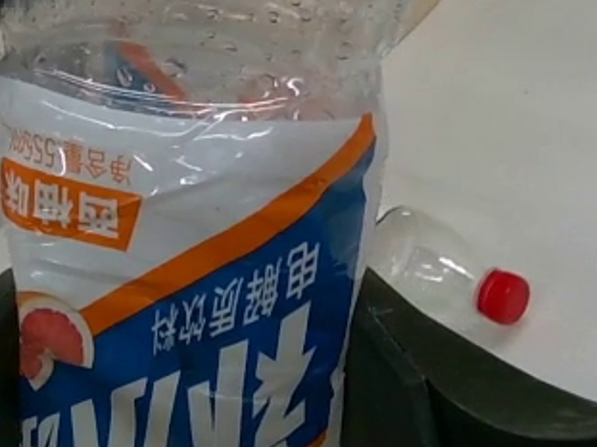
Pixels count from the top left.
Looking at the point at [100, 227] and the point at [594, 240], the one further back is the point at [594, 240].
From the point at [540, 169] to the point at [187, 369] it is 50 cm.
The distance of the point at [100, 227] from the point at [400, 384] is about 4 cm.
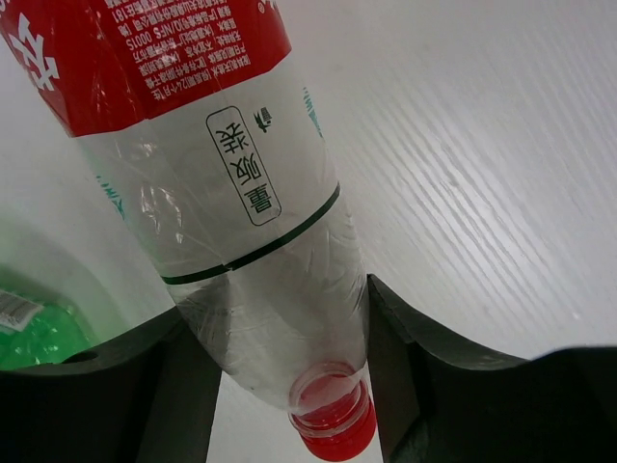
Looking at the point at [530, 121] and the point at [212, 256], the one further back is the point at [530, 121].
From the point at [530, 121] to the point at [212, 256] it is 13 cm.
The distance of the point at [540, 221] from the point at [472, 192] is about 3 cm.
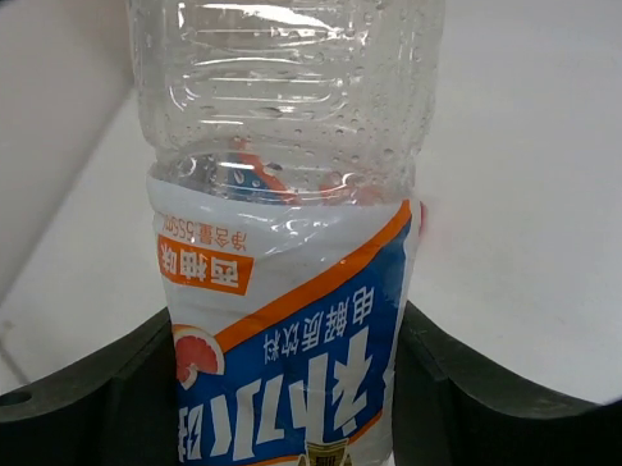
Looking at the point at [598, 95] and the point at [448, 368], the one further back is the point at [598, 95].
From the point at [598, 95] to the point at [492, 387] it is 39 cm.
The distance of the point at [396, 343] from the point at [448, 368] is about 3 cm.
